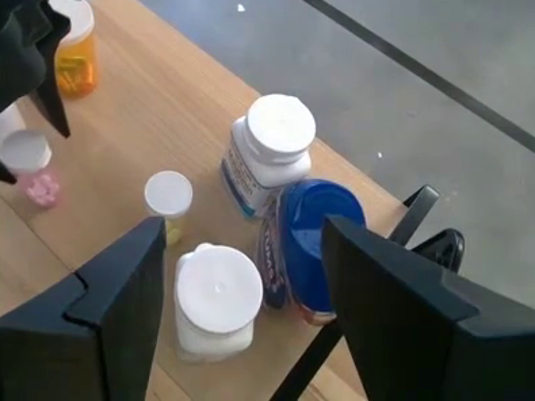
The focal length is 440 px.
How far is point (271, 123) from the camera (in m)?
0.241
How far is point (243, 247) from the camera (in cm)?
29.1
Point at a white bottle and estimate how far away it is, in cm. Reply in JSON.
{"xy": [268, 161], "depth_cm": 24.3}
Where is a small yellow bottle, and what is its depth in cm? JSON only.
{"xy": [75, 53], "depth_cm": 29.9}
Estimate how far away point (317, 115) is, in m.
1.608
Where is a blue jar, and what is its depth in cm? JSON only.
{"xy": [316, 198], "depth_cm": 21.5}
